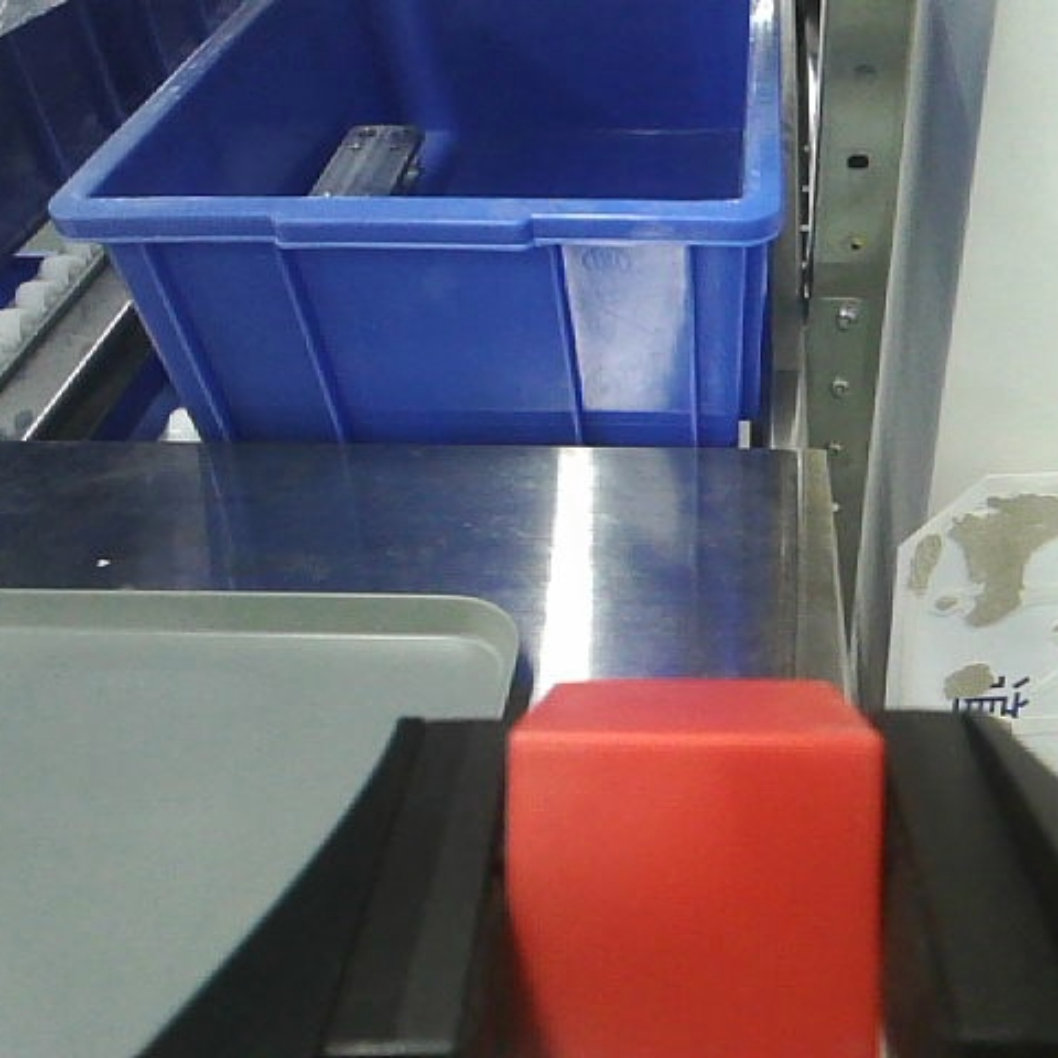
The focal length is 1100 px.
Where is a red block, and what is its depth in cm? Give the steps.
Location: (697, 816)
Opposite edges: (508, 869), (878, 869)
Span in pixels = 878 - 508 = 370 px
Actual span: about 3.1 cm
Depth = focal length * actual span / span in pixels = 1100 * 3.1 / 370 = 9.2 cm
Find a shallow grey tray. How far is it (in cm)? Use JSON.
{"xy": [184, 739], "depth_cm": 42.3}
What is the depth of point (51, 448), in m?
0.599
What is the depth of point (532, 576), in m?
0.503
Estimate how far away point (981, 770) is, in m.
0.100
